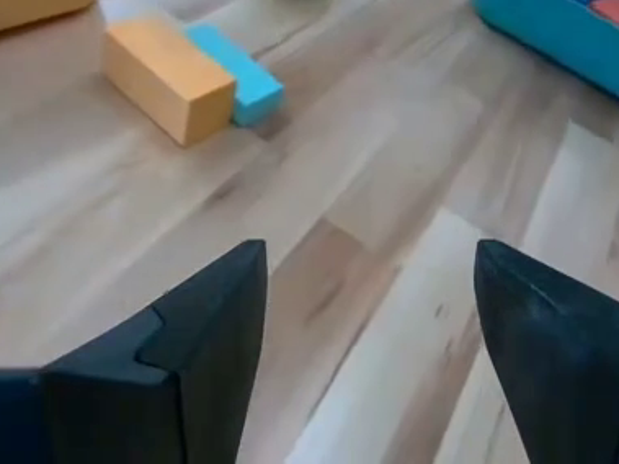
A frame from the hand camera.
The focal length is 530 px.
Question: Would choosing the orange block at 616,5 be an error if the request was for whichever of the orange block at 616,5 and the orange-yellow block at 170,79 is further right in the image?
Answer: no

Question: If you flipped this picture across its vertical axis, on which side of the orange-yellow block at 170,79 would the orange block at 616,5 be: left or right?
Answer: left

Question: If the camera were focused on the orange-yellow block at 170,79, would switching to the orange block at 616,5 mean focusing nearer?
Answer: no

